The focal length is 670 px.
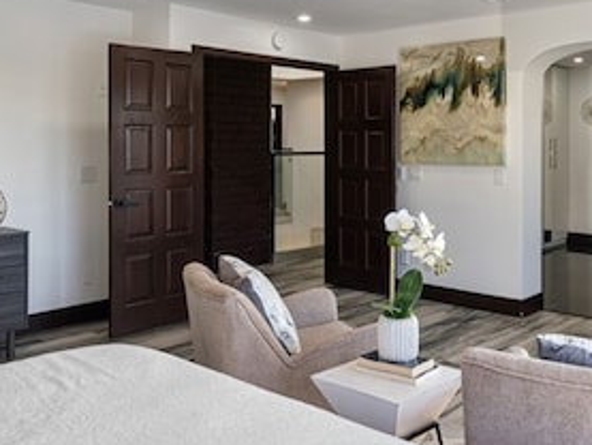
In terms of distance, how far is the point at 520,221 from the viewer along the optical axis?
5254 millimetres

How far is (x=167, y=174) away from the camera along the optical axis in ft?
17.1

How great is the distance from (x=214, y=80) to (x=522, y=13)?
3.53 metres

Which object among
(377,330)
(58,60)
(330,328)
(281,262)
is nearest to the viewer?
(377,330)

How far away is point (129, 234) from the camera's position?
5.03 metres

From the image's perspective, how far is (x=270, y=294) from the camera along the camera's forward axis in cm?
313

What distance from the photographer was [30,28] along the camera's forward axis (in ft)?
16.5

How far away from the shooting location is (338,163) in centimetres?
648

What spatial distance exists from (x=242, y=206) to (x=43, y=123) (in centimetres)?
295

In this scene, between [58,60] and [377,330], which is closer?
[377,330]

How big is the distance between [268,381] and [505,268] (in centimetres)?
301

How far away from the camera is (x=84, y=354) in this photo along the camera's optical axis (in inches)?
89.0

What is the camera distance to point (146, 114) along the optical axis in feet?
16.5

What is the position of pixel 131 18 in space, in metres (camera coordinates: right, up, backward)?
(-1.32, 1.68, -5.55)

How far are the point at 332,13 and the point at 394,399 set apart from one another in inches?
154

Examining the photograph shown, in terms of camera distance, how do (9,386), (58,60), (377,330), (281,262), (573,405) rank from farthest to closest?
(281,262), (58,60), (377,330), (9,386), (573,405)

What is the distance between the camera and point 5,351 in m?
4.69

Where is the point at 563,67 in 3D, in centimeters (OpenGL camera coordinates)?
(346, 200, -822)

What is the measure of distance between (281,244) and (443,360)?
450 centimetres

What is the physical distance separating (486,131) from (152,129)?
8.63 feet

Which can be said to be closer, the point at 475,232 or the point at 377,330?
the point at 377,330

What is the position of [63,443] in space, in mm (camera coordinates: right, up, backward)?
(-496, -475, -1578)

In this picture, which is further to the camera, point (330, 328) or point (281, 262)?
point (281, 262)
